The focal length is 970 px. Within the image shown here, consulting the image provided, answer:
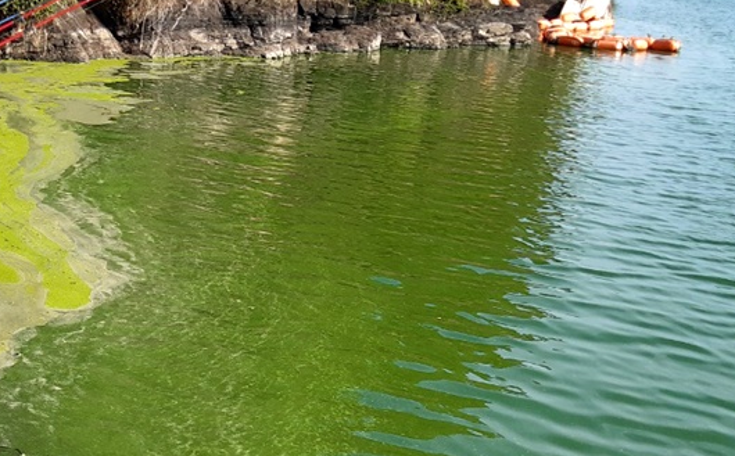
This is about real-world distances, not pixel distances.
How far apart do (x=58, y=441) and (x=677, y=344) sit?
597 cm

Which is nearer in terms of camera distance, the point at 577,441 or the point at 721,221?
the point at 577,441

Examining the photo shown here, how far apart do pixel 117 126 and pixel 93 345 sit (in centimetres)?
948

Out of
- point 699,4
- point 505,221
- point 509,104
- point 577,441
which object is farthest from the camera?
point 699,4

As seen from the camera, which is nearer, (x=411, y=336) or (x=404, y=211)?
(x=411, y=336)

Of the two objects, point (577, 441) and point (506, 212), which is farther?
point (506, 212)

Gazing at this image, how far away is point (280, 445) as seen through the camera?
285 inches

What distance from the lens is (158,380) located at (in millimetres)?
8045

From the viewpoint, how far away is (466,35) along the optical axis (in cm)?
3661

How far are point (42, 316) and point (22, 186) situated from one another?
15.2ft

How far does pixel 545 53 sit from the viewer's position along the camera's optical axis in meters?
36.2

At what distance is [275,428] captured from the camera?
295 inches

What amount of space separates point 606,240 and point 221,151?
22.4 ft

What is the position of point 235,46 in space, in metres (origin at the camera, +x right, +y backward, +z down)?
(-3.79, -28.54, -5.19)

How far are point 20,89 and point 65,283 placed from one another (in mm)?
11272

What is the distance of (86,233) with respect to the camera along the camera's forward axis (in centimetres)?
1157

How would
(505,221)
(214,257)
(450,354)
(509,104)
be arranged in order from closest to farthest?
(450,354) → (214,257) → (505,221) → (509,104)

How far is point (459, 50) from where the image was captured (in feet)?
116

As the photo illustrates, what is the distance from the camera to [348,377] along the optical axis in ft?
27.7

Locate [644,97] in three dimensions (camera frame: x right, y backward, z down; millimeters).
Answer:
(7447, -26107, -3490)

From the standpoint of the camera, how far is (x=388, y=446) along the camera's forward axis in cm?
735

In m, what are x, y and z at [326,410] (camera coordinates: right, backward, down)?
(-0.33, -7.84, 1.50)

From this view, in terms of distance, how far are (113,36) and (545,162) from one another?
42.9 ft
